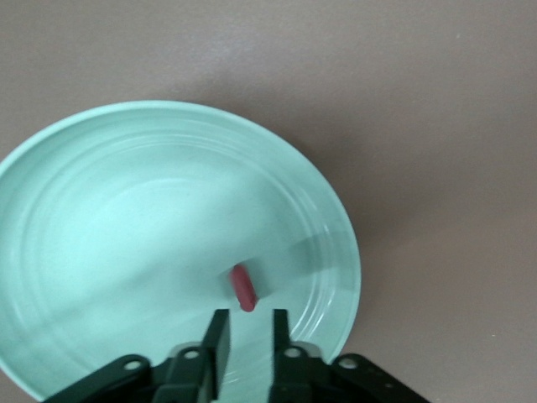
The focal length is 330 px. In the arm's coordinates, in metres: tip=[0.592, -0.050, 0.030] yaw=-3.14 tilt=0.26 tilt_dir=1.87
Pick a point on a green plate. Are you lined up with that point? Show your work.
Green plate: at (132, 201)
Where the gripper would land: (249, 302)
Error right in the image ≈ -0.059 m
Error up in the image ≈ 0.059 m
Image right, in the arm's axes = (cos(yaw), sin(yaw)) = (cos(-3.14), sin(-3.14)) = (-1.000, -0.002)
Image up, in the arm's axes = (-sin(yaw), cos(yaw)) = (0.002, -1.000)
Move = error right * image right + error up * image up = -0.059 * (-1.000, -0.002) + 0.059 * (0.002, -1.000) = (0.059, -0.059) m
Target = tip + move = (0.592, -0.050) + (0.059, -0.059) = (0.651, -0.109) m
Distance to move = sqrt(0.059^2 + (-0.059)^2) = 0.083 m
Lined up (within 0.02 m)? 0.083 >= 0.02, so no
